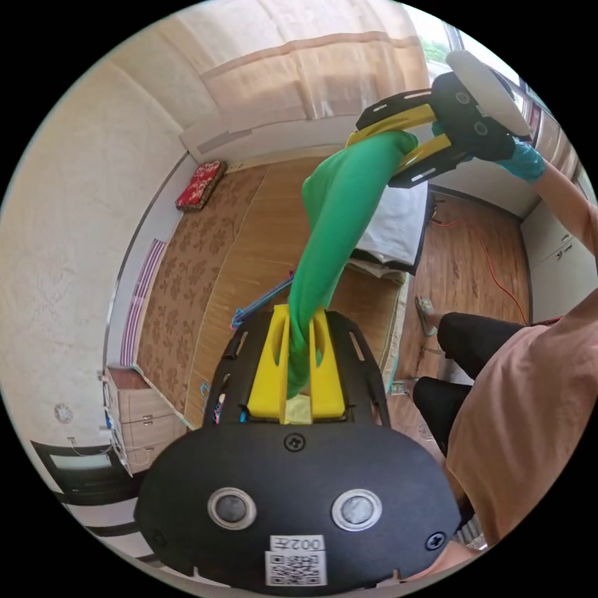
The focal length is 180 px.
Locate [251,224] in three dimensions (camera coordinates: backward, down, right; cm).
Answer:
(-116.8, -58.1, -37.2)

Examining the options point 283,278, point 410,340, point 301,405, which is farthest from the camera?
point 410,340

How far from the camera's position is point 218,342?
1038 millimetres

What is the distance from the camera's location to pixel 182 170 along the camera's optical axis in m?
1.338

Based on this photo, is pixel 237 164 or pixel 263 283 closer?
pixel 263 283

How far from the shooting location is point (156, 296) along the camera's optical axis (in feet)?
4.589

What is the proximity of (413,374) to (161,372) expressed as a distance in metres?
2.138

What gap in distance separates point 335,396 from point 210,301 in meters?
1.249

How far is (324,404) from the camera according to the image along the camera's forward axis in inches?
2.47

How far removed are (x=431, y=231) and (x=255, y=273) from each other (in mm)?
1629

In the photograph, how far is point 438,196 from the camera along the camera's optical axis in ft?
4.241

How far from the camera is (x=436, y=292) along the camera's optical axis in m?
1.233

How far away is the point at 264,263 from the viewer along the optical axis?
1.053 meters

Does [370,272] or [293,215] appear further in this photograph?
[293,215]

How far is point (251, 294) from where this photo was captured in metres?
1.033

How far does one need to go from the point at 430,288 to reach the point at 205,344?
5.923 feet

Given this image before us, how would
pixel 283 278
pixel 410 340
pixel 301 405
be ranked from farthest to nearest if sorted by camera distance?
pixel 410 340 → pixel 283 278 → pixel 301 405

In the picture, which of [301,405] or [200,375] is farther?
[200,375]

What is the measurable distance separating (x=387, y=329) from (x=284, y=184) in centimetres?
123.7

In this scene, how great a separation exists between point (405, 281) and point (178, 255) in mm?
1841

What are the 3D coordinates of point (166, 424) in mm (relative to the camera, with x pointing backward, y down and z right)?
(-1327, 1346, -1528)

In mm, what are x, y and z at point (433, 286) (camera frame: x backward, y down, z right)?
(-1251, -157, 1116)

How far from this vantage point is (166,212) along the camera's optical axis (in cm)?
140.1
